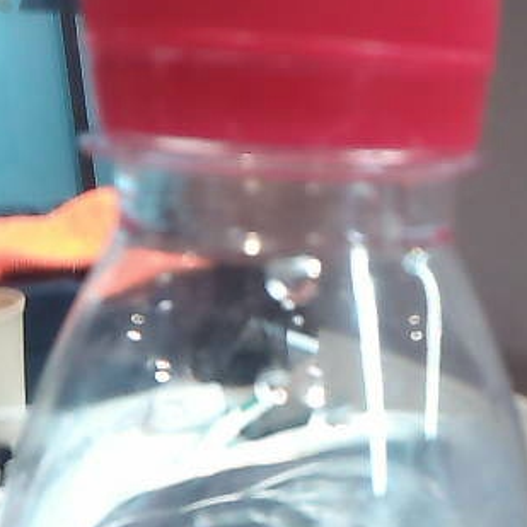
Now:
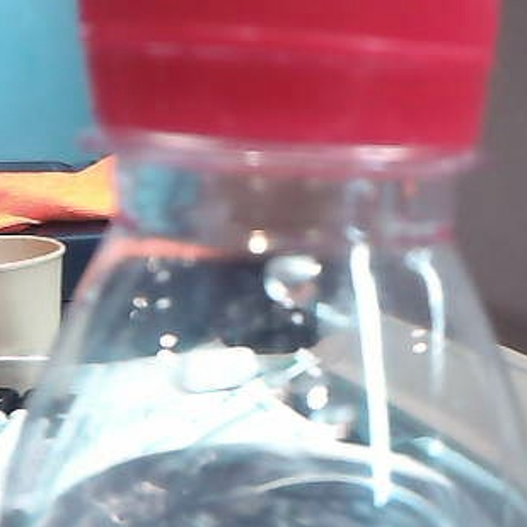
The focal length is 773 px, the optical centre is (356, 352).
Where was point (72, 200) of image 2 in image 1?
[36, 250]
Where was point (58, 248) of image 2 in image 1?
[19, 303]
